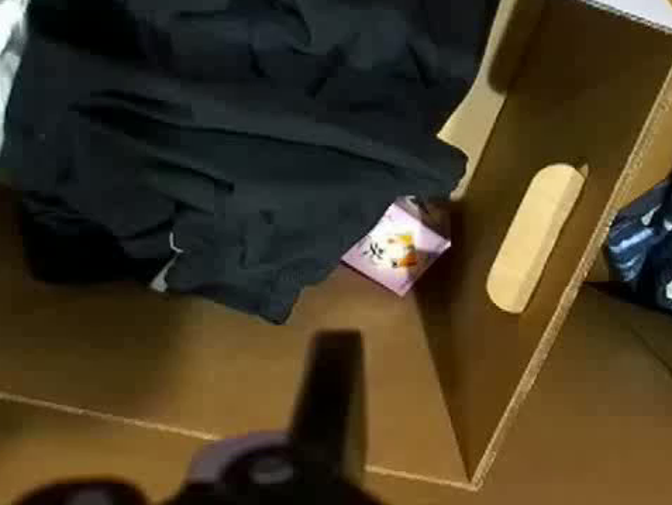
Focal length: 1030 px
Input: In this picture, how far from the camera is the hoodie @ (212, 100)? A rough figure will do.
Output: Its depth is about 57 centimeters.
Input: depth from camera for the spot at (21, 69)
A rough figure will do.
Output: The spot at (21, 69) sits about 60 centimeters away.
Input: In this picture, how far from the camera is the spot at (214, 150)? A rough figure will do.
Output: It's roughly 58 centimeters from the lens.
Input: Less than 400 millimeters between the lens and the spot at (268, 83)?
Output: no
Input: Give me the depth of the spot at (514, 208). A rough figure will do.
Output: Somewhere near 64 centimeters.
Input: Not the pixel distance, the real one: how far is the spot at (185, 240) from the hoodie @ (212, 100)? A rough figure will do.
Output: They're about 10 centimeters apart.
